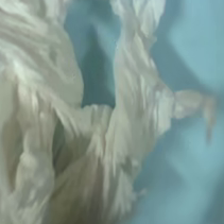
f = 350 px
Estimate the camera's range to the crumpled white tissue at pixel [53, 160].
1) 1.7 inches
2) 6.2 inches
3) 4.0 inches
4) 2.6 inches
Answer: 3
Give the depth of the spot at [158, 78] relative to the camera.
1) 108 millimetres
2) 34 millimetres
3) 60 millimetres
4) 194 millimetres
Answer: 1
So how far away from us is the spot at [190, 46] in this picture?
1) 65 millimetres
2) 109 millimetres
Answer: 2
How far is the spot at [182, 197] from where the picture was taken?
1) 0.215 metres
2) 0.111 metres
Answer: 2
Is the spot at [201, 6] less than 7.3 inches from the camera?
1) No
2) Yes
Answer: 2
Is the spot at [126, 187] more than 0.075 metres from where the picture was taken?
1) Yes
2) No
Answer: 1
